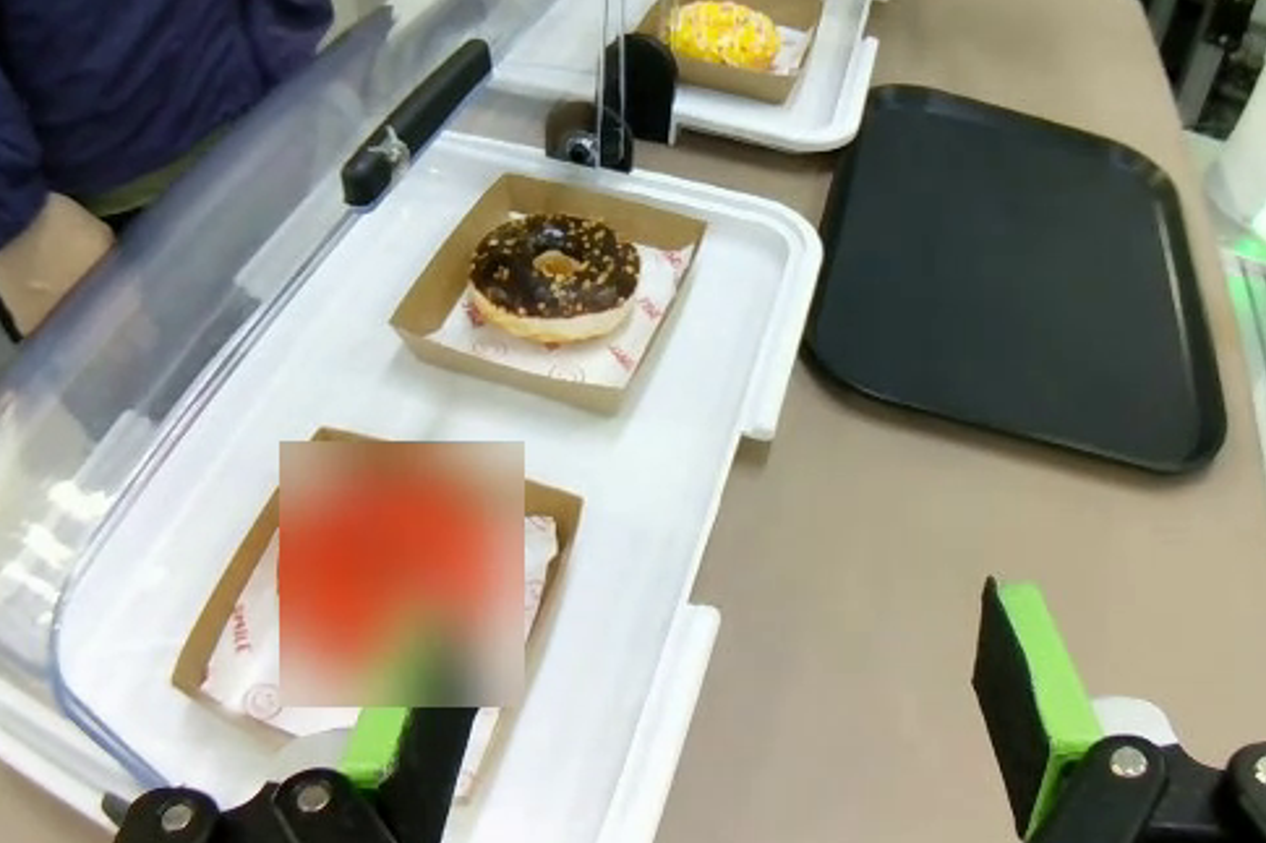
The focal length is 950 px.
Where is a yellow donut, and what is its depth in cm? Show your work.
Position in the image: (729, 32)
Edge pixels: (675, 23), (778, 43)
Size in pixels = sqrt((778 - 675)^2 + (43 - 23)^2) = 105 px
Physical size ≈ 8.1 cm
Depth = focal length * physical size / size in pixels = 950 * 8.1 / 105 = 73.3 cm
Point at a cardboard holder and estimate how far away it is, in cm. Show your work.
Position in the image: (432, 298)
Edge pixels: (437, 255), (671, 322)
Size in pixels = sqrt((671 - 437)^2 + (322 - 255)^2) = 243 px
Physical size ≈ 13.5 cm
Depth = focal length * physical size / size in pixels = 950 * 13.5 / 243 = 52.8 cm
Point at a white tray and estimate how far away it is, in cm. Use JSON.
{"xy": [646, 468], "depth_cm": 45.5}
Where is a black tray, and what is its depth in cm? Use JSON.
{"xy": [1006, 291], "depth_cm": 56.7}
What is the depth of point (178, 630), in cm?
37.3
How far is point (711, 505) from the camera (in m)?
0.430
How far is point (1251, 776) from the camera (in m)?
0.081
